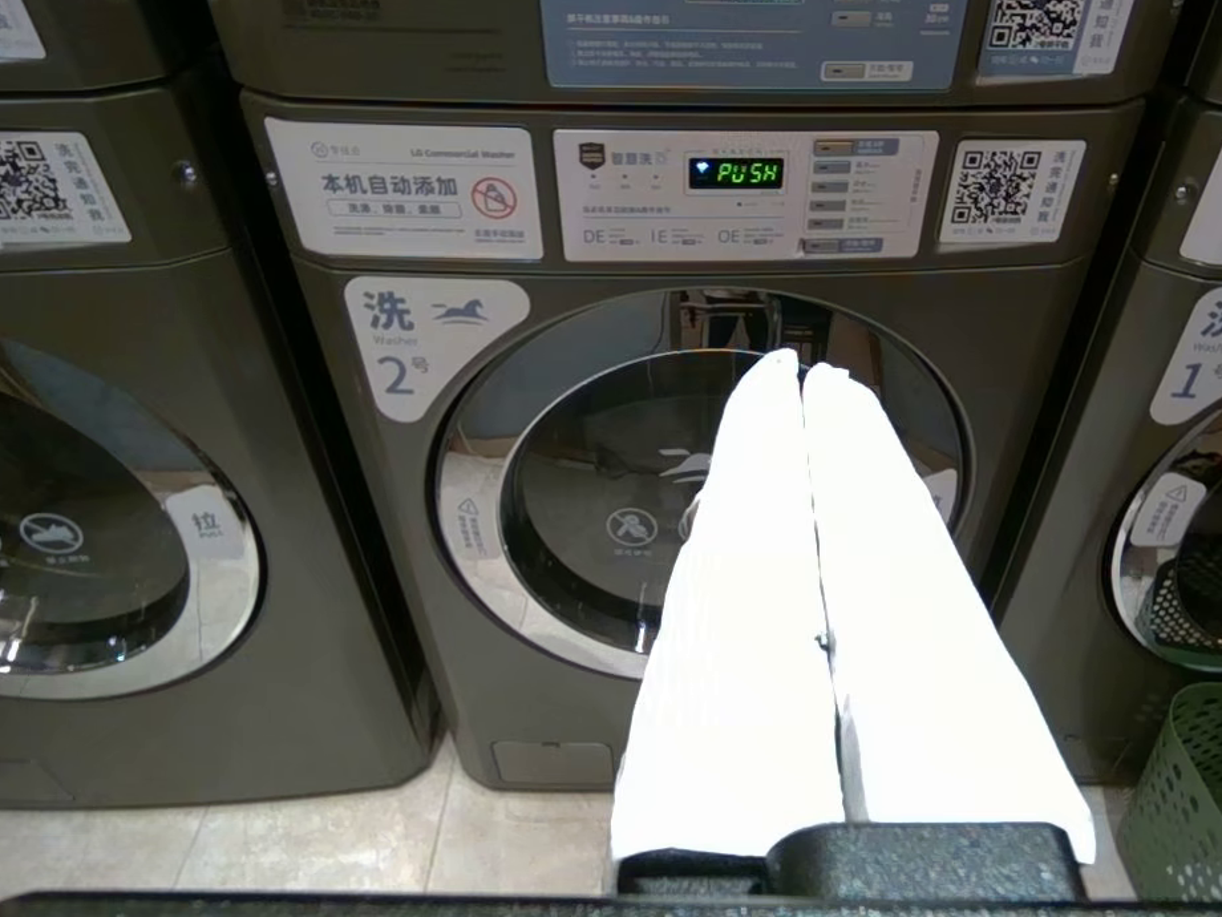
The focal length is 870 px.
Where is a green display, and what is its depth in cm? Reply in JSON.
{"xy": [716, 174], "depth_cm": 64.6}
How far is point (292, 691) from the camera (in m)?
1.07
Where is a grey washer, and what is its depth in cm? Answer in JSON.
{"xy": [1112, 635], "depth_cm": 102.6}
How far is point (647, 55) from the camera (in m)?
0.58
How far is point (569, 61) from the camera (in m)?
0.58
